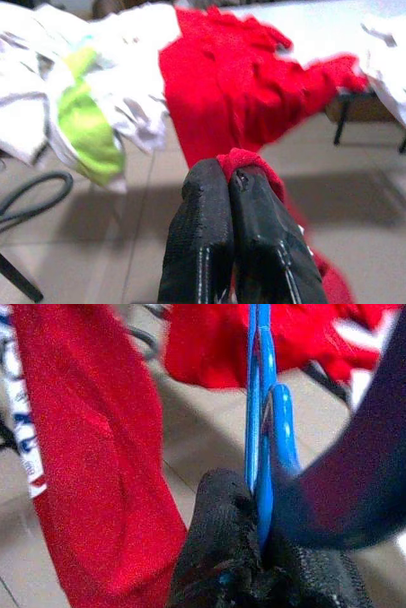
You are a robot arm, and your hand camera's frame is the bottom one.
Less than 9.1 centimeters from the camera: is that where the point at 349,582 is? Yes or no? yes
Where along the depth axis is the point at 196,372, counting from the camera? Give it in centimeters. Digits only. 55.5
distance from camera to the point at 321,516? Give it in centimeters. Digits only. 6.0
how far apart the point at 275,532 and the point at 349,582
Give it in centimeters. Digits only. 1.6
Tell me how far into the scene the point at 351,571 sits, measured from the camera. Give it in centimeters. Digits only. 6.4
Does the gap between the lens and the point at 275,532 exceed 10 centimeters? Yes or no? no
